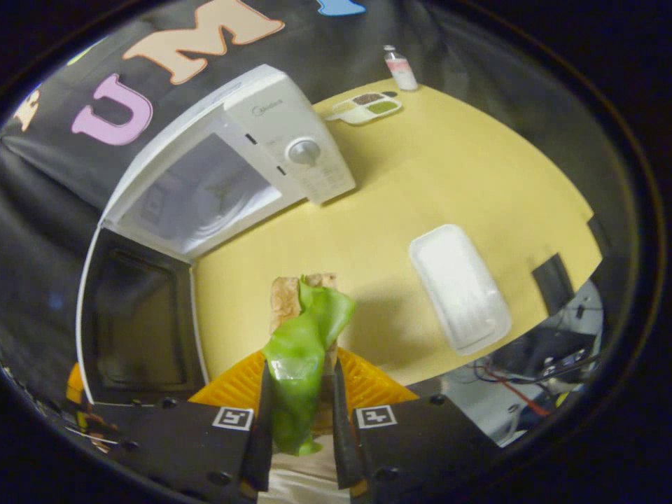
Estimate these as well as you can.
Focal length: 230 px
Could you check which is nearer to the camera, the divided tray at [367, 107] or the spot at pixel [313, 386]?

the spot at pixel [313, 386]

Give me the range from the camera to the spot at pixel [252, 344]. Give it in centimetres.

31.9 centimetres

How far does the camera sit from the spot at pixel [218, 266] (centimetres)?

42.0 centimetres

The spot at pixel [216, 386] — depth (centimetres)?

7.8 centimetres

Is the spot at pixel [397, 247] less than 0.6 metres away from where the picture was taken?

yes

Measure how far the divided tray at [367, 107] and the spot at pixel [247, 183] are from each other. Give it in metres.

0.373 metres

